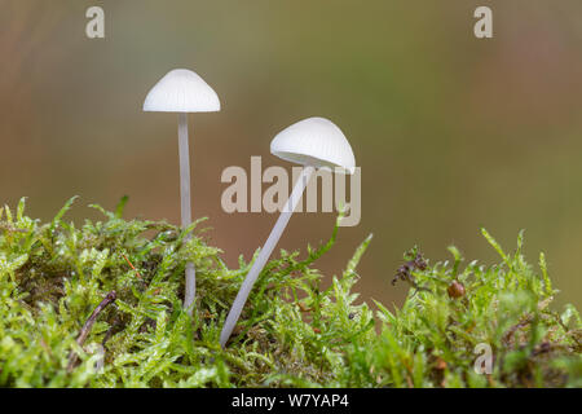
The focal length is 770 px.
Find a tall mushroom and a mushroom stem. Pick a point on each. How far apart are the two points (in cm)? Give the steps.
Tall mushroom: pixel (183, 102), depth ~ 9.4 cm
Mushroom stem: pixel (186, 206), depth ~ 10.1 cm
Difference in the image plane ~ 1.3 cm
Depth difference = 10.1 - 9.4 = 0.7 cm
Straight-line distance = sqrt(difference in the image plane**2 + depth difference**2) = sqrt(1.3**2 + 0.7**2) = 1.5 cm
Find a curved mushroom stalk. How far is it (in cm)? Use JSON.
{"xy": [264, 254], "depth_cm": 9.5}
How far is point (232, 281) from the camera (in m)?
0.109
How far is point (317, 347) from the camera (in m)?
0.094
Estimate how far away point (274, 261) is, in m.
0.106
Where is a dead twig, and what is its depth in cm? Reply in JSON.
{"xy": [89, 326], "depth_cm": 8.6}
